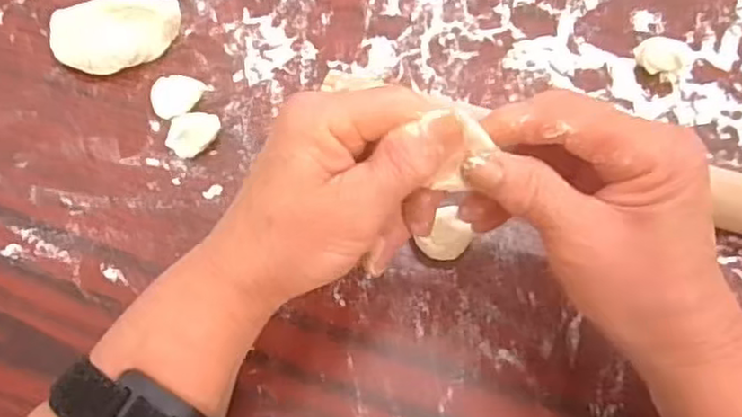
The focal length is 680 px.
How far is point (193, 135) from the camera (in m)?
0.35
